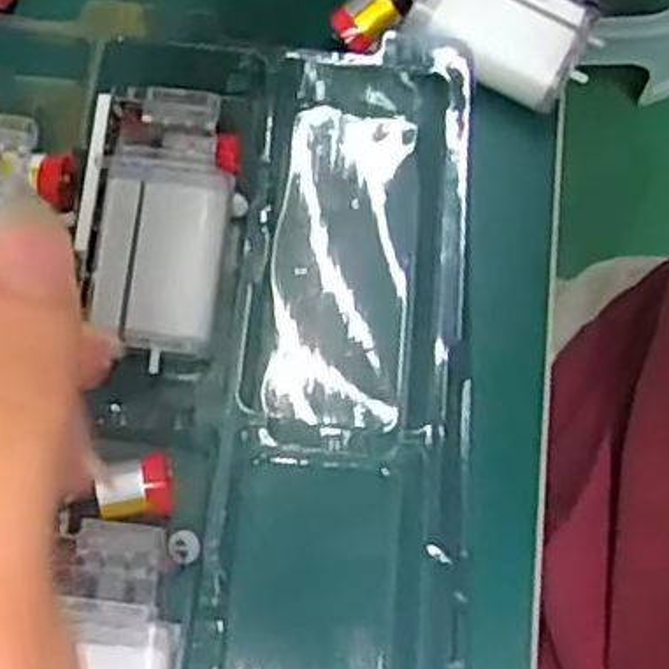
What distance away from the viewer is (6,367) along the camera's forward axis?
0.442 feet

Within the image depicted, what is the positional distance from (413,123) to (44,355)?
0.22 metres

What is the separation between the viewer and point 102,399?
293 mm

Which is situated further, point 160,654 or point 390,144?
point 390,144

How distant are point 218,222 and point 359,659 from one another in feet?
0.45

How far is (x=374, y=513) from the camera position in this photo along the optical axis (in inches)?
13.08

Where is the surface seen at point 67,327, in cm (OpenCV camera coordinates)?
(-3.8, -0.1, 14.4)

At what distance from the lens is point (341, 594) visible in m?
0.32

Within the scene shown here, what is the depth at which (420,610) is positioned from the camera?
1.056 feet

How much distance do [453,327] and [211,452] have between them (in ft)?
0.31

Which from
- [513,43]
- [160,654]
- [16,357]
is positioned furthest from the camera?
[513,43]

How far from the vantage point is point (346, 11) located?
32.4 centimetres

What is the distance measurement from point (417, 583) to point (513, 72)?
164 millimetres

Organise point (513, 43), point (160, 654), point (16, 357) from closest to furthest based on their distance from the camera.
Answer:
point (16, 357)
point (160, 654)
point (513, 43)

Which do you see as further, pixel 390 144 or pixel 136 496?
pixel 390 144

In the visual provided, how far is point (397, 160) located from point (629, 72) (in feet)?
2.68

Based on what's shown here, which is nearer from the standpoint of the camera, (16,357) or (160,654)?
(16,357)

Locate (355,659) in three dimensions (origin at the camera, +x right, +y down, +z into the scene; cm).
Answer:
(0.6, 9.6, 31.4)

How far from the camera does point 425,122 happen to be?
1.091ft

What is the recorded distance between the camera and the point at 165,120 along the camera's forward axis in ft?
0.99

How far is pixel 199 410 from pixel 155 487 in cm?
2.6

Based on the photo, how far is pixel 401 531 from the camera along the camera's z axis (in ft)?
1.09

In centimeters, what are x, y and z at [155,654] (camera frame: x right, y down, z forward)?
(-4.6, 8.2, 26.8)
